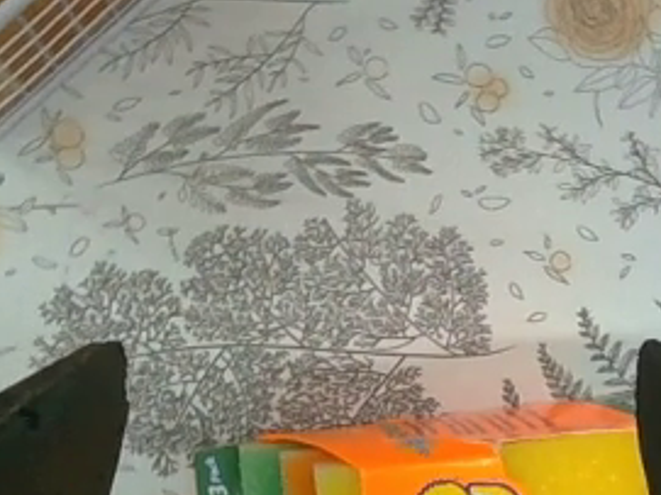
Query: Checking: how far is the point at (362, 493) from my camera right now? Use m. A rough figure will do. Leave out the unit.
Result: 0.26
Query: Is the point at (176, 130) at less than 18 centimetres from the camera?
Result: Nope.
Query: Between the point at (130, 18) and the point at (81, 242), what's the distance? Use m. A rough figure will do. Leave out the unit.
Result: 0.08
